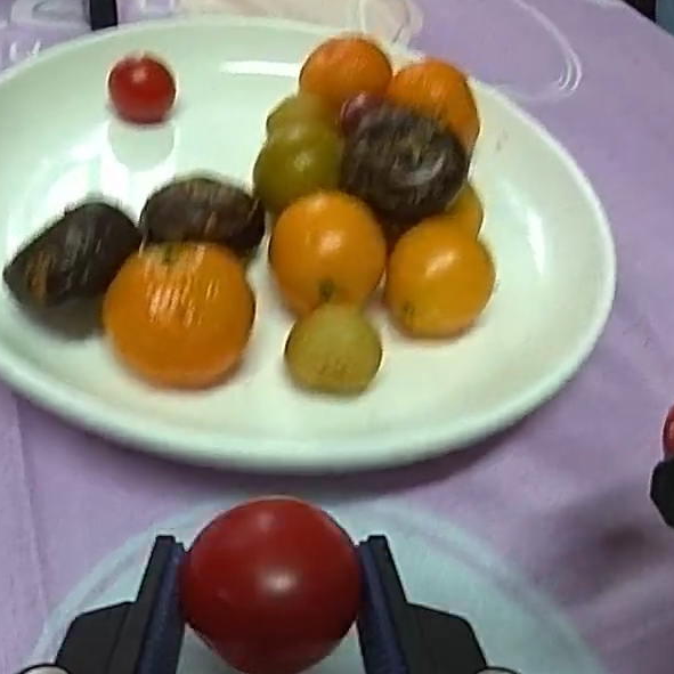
<question>If x increases rightward in the image, is the image x of the red tomato at x=269, y=581 minus the image x of the cherry tomato at x=143, y=91 positive or negative?
a: positive
b: negative</question>
<answer>a: positive</answer>
<question>To bring the camera into contact with one of the cherry tomato at x=143, y=91 or the red tomato at x=269, y=581, which needs more travel?
a: the red tomato
b: the cherry tomato</question>
<answer>b: the cherry tomato</answer>
<question>If you push the cherry tomato at x=143, y=91 toward the centre of the photo, on which side of it are you, right or left?
a: right
b: left</question>
<answer>b: left</answer>
<question>Suppose the robot wants the white plate at x=35, y=144 dead centre in its view. Should it rotate the camera left or right?
a: left
b: right</question>
<answer>a: left</answer>
<question>With a gradient filter shading the upper part of the frame, which of the red tomato at x=269, y=581 or the cherry tomato at x=143, y=91 receives heavier shading?
a: the cherry tomato
b: the red tomato</question>
<answer>a: the cherry tomato</answer>
